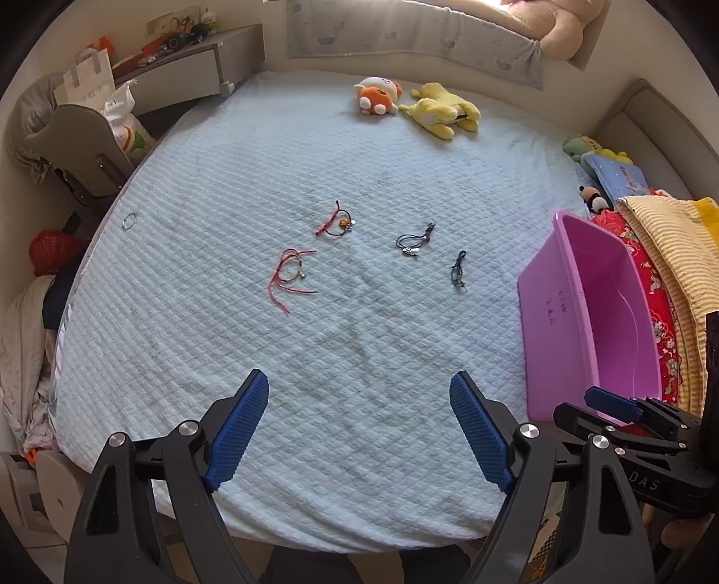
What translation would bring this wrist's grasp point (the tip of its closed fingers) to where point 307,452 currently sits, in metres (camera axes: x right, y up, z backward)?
(-0.076, -0.184, -0.220)

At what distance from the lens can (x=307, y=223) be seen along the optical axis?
519mm

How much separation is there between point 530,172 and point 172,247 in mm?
1015

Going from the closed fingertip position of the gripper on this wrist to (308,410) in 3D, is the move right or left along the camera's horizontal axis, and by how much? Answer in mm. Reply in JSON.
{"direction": "left", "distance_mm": 76}

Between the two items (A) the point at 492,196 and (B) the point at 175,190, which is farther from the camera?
(A) the point at 492,196

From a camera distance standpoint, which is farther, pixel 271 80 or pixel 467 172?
pixel 271 80

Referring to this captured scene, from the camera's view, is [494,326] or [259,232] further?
[259,232]

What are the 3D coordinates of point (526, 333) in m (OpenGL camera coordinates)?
(0.311, -0.060, -0.447)

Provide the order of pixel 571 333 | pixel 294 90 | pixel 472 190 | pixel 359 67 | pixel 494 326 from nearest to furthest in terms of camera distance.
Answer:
pixel 571 333 < pixel 494 326 < pixel 472 190 < pixel 294 90 < pixel 359 67

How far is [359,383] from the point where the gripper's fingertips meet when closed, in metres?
0.288

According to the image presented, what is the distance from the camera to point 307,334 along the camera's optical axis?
0.425m

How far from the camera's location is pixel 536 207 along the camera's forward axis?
0.628 m

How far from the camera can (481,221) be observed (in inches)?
22.45

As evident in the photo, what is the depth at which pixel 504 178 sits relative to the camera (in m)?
0.661

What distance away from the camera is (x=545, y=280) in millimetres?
400

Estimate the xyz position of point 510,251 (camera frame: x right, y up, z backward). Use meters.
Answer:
(0.337, 0.111, -0.547)

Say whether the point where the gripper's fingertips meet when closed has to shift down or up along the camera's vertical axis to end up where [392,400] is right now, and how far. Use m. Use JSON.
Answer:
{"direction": "down", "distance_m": 0.115}

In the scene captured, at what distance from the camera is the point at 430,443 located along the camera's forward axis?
372 millimetres

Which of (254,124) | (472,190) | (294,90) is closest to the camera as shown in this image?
(472,190)

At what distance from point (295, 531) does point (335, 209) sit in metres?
0.580

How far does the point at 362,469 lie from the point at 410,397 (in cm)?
13.2

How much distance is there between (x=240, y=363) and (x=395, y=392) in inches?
9.65

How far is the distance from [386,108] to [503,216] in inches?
19.12

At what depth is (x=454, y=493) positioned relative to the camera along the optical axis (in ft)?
1.096

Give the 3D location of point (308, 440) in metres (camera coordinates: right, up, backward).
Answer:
(-0.074, -0.203, -0.359)

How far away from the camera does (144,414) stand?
13.02 inches

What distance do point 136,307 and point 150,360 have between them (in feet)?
0.388
